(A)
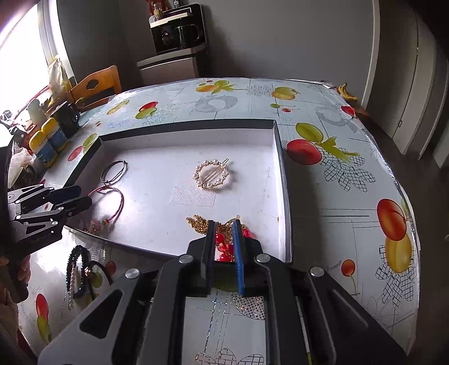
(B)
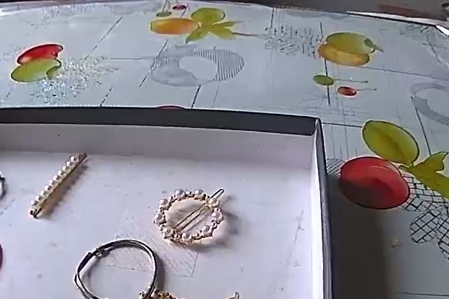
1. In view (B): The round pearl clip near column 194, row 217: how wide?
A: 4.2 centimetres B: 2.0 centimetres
A
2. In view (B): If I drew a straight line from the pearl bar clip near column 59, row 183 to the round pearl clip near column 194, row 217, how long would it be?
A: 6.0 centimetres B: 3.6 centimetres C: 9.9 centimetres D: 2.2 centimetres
C
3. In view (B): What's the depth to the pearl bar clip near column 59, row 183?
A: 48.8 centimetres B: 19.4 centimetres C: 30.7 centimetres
C
